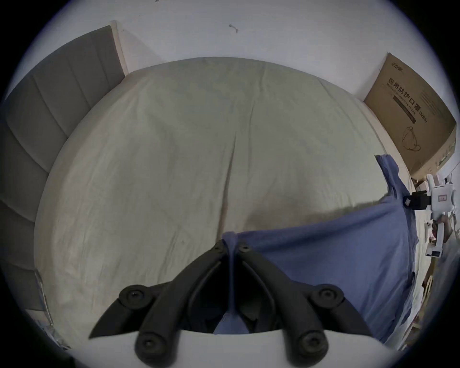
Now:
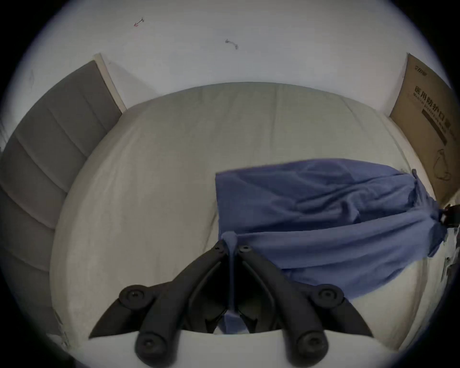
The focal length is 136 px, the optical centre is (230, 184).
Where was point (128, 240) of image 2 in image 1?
[157, 126]
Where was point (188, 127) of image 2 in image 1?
[201, 76]
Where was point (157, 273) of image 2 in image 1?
[185, 137]
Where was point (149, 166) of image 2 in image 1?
[173, 92]
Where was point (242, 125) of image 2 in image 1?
[240, 78]
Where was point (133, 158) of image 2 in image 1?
[154, 91]
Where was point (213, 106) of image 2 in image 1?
[217, 68]
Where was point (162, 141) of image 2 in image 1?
[180, 82]
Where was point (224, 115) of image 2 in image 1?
[227, 73]
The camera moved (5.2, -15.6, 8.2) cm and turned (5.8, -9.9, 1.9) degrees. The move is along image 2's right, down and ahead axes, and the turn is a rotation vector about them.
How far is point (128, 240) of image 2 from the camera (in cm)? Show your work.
In image 1: (157, 126)
Lens distortion: too large to triangulate
Depth ≈ 14.8 cm
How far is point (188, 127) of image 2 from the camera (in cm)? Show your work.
In image 1: (201, 76)
Lens distortion: too large to triangulate
Depth ≈ 26.9 cm
